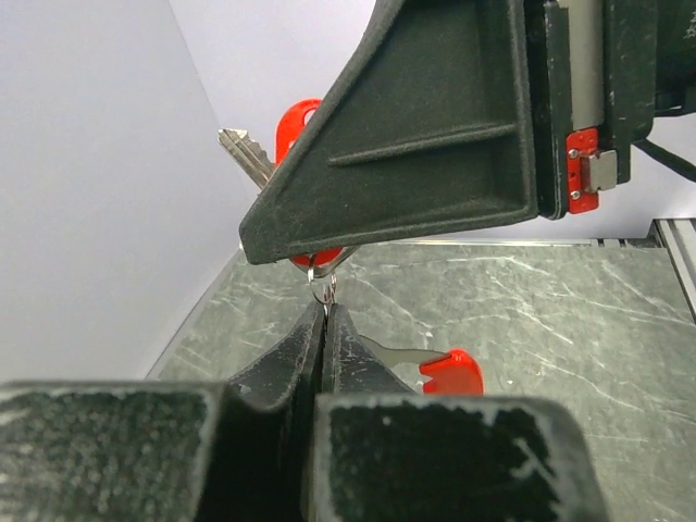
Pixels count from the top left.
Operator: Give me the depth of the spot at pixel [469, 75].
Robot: Around 0.110 meters
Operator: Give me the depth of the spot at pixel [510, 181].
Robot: Around 0.112 meters
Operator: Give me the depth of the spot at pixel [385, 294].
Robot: Around 0.664 meters
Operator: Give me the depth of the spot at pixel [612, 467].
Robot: Around 0.416 meters
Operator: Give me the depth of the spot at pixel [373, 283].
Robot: Around 0.687 meters
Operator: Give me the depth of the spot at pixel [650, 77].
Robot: Around 0.093 meters
